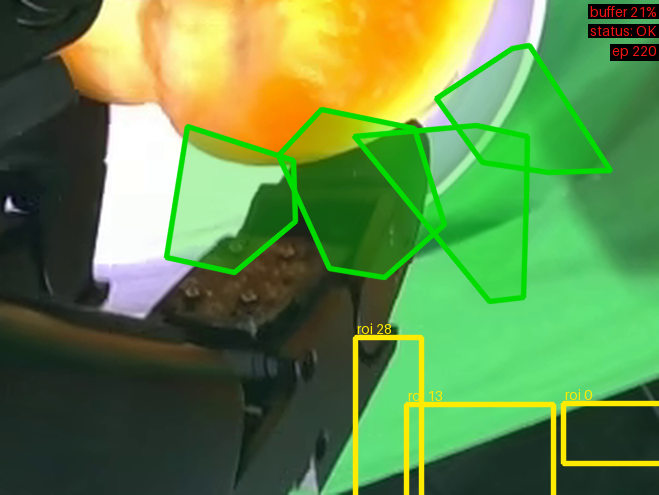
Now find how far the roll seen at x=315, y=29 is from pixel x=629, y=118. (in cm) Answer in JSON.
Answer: {"estimate_cm": 18.0}
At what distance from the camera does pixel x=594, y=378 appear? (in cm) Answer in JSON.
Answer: {"estimate_cm": 44.6}
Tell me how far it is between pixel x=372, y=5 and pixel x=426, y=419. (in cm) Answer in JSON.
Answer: {"estimate_cm": 35.8}
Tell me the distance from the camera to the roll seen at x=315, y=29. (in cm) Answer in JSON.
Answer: {"estimate_cm": 11.0}
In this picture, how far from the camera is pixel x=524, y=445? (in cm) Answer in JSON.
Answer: {"estimate_cm": 77.1}
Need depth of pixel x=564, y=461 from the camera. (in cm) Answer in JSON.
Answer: {"estimate_cm": 75.9}
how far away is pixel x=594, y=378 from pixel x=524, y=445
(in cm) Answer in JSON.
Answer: {"estimate_cm": 34.3}
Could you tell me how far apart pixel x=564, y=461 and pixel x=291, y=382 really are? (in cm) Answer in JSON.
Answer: {"estimate_cm": 70.9}
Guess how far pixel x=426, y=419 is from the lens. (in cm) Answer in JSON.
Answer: {"estimate_cm": 44.6}
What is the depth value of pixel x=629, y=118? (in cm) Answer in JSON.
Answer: {"estimate_cm": 26.3}
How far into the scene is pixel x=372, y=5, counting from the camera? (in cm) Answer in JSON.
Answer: {"estimate_cm": 11.1}
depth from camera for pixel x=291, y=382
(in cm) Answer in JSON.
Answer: {"estimate_cm": 9.9}
